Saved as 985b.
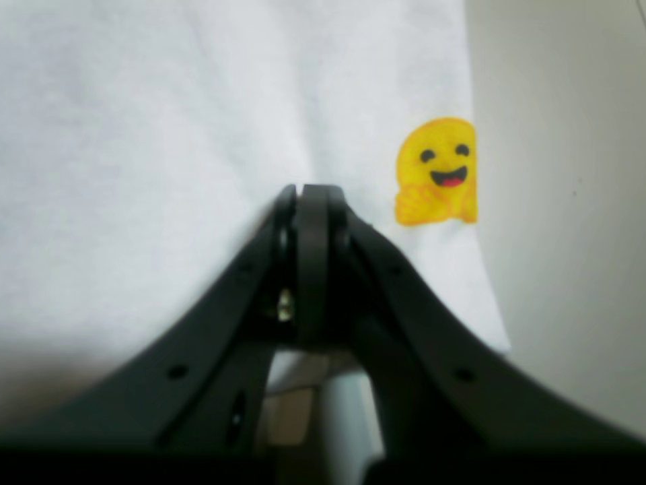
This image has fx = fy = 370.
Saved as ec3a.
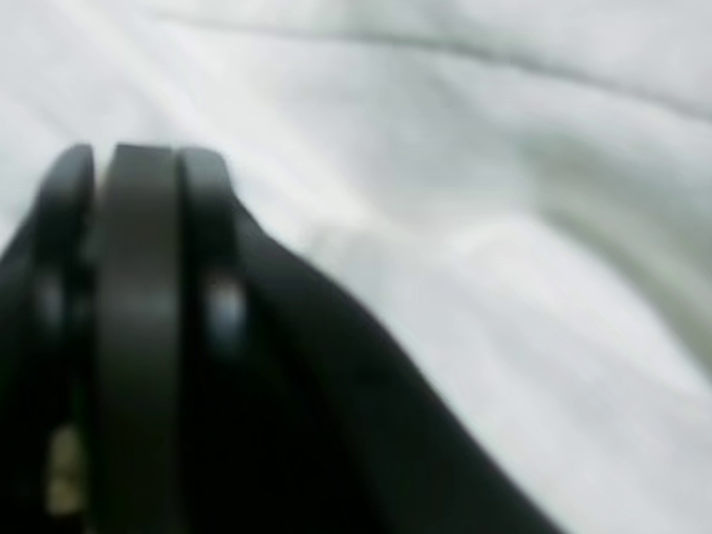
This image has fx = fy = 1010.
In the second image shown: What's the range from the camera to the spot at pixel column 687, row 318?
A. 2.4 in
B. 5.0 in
B
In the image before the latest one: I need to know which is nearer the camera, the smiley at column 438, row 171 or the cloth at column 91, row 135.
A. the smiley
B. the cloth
B
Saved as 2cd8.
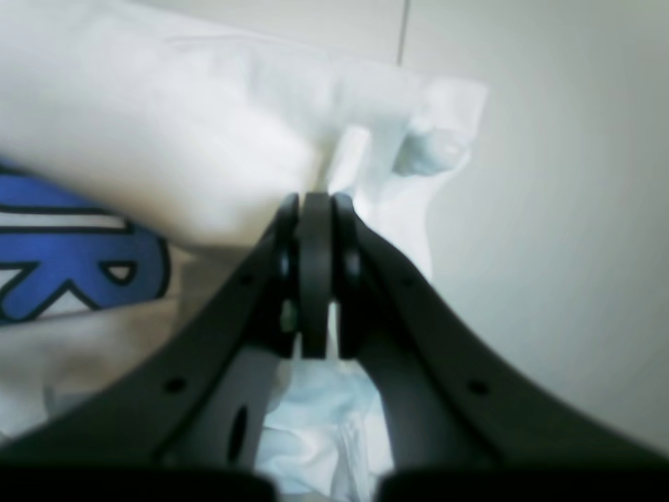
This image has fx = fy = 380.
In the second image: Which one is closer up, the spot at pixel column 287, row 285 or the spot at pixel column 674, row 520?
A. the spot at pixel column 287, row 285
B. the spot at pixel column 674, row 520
A
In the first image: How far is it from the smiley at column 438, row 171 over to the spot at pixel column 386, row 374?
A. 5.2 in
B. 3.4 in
B
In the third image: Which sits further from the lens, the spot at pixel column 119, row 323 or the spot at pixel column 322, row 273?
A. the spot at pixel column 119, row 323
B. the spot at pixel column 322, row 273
A
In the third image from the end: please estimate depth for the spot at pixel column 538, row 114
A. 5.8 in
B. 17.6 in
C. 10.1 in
A
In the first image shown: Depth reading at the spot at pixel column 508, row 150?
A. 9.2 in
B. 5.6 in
B
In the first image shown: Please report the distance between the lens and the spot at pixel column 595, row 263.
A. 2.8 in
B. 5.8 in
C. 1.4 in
B
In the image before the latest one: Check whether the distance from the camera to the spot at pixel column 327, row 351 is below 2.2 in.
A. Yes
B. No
B
